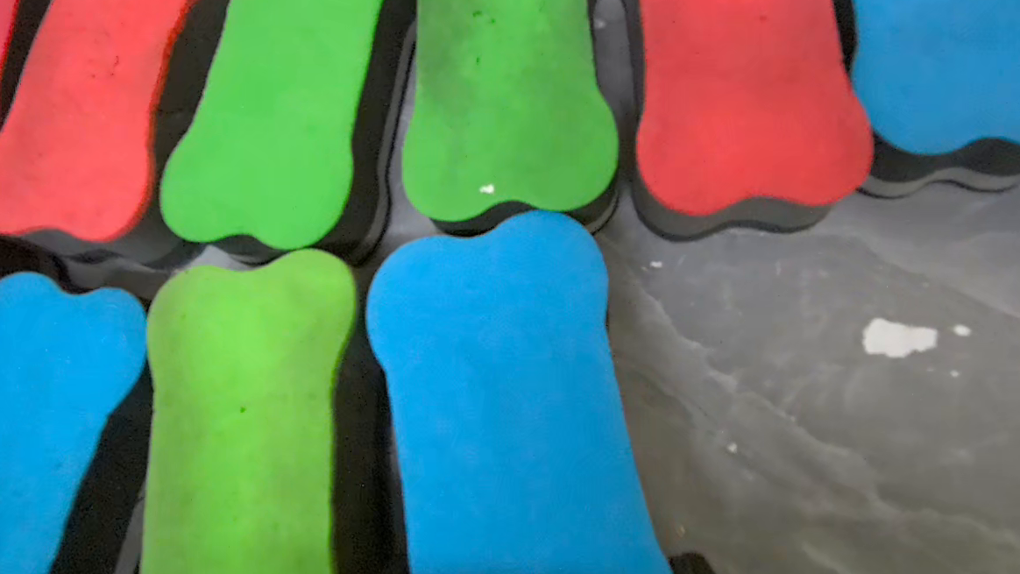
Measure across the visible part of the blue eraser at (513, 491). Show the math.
Physical size ≈ 3.4 cm
Opposite edges: (402, 504), (639, 478)
Apparent size = √((639 − 402)² + (504 − 478)²) = 238 px
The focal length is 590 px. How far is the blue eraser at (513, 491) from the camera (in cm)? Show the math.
Distance from the camera = focal length × physical size ÷ apparent size = 590 × 3.4 ÷ 238 = 8.4 cm
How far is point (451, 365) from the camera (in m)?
0.092
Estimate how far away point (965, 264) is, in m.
0.109
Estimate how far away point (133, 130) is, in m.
0.112
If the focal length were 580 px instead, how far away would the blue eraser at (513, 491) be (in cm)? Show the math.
Distance from the camera = focal length × physical size ÷ apparent size = 580 × 3.4 ÷ 238 = 8.3 cm
